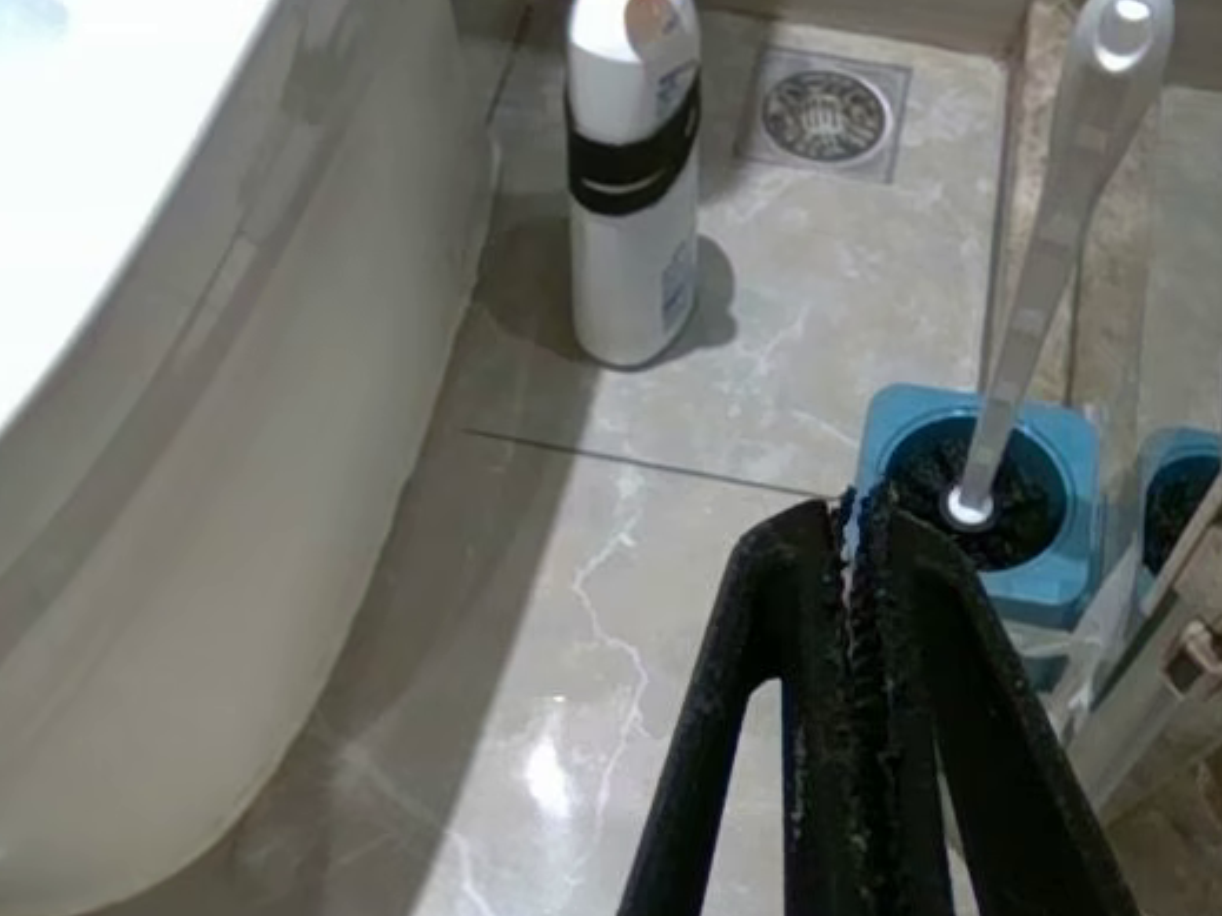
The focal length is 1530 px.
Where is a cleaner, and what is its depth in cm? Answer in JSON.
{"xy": [639, 5], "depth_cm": 64.5}
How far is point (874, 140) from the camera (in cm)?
93.6
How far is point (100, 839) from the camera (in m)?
0.668
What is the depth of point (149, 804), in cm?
67.5
